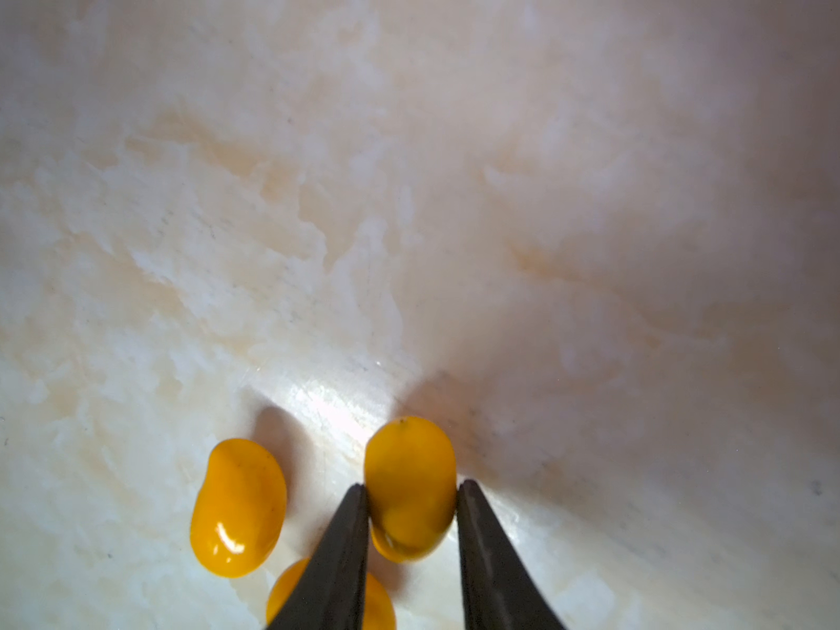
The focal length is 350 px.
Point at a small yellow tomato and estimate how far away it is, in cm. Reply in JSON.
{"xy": [378, 598], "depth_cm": 10.2}
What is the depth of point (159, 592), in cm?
13.6
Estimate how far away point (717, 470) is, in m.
0.090
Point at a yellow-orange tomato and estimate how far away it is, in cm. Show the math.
Location: (238, 517)
Edges: (198, 497), (282, 522)
Span in pixels = sqrt((282 - 198)^2 + (522 - 497)^2) = 88 px
Physical span ≈ 2.6 cm
Depth = focal length * physical span / span in pixels = 350 * 2.6 / 88 = 10.3 cm
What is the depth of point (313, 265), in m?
0.106
